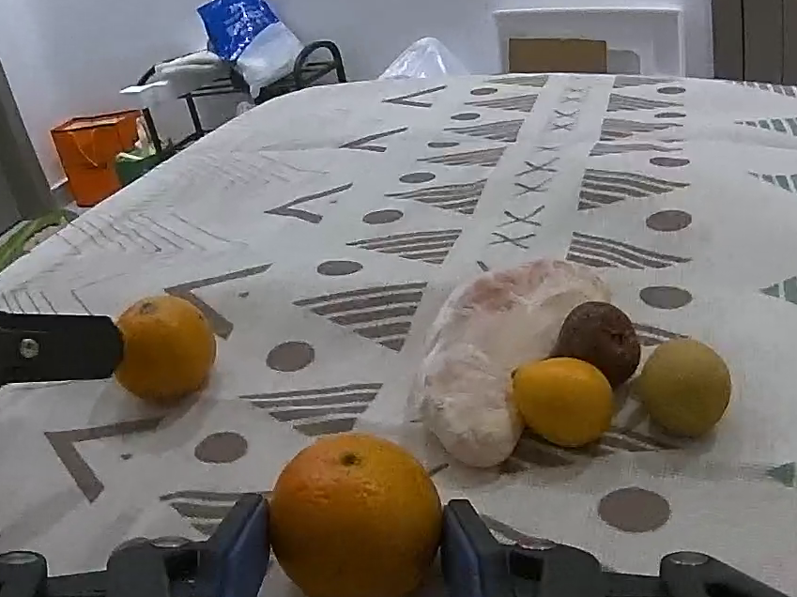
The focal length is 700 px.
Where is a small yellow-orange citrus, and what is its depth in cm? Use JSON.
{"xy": [563, 400], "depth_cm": 18.4}
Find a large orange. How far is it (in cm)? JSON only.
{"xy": [357, 520], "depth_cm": 12.6}
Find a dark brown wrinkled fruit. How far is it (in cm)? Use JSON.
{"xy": [600, 340], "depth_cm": 19.5}
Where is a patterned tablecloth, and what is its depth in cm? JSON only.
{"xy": [527, 176], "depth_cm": 31.8}
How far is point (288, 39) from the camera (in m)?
1.826
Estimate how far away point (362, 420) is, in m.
0.215
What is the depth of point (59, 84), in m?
2.445
